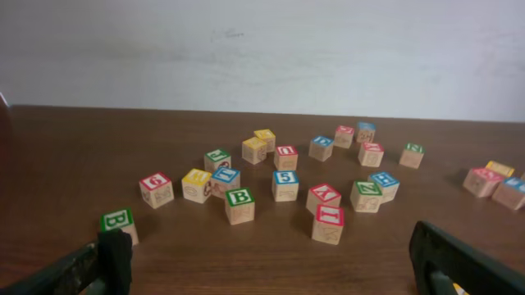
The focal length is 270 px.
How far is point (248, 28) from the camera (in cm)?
53.6
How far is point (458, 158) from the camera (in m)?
0.488
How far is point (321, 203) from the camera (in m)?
0.327
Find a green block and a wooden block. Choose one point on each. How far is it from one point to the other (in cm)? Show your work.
Green block: pixel (239, 197), depth ≈ 32.5 cm
Wooden block: pixel (195, 180), depth ≈ 34.8 cm
Gap across the image ≈ 6.2 cm
Depth gap = 34.8 - 32.5 = 2.3 cm
Total distance = √(gap across the image² + depth gap²) = √(6.2² + 2.3²) = 6.6 cm
